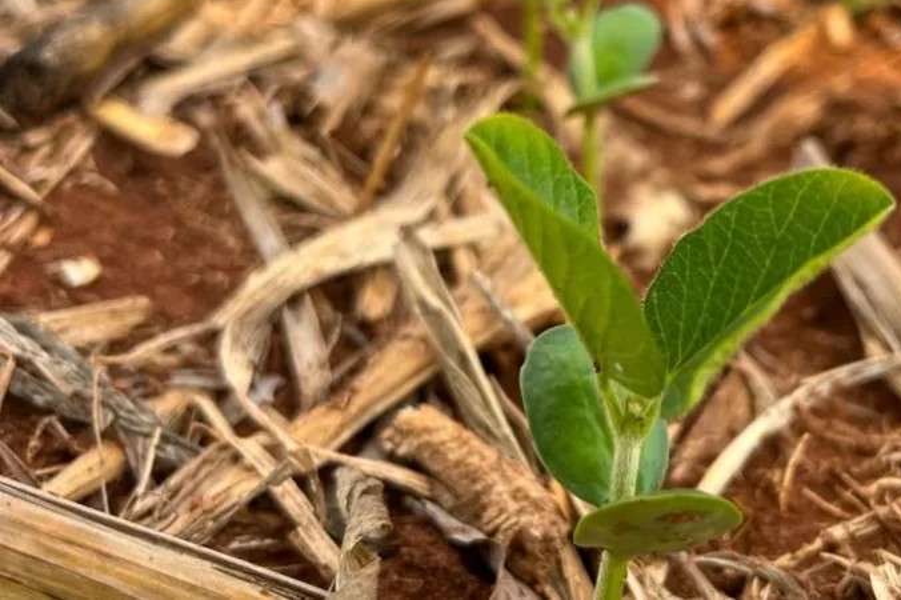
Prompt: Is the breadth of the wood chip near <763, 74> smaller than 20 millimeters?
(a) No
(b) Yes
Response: b

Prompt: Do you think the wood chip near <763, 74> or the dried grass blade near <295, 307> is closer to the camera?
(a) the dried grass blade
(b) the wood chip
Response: a

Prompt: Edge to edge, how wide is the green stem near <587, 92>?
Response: 4 millimeters.

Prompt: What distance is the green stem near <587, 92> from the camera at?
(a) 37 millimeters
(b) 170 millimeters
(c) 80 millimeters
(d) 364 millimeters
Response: d

